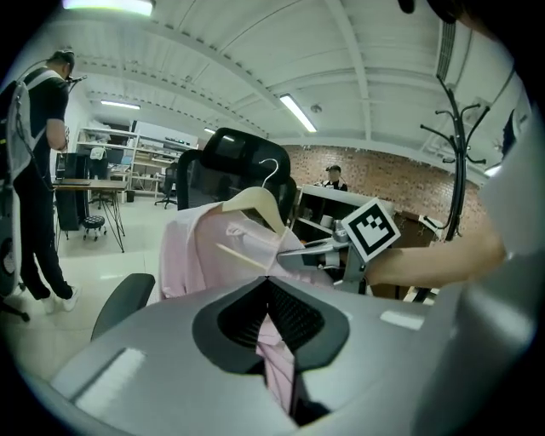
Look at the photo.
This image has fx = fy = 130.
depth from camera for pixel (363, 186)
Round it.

239 cm.

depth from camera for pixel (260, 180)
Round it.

53 cm.

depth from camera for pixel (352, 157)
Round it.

248 cm.

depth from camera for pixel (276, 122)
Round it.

311 cm.

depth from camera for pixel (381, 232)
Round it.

13 cm.

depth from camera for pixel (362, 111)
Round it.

167 cm.

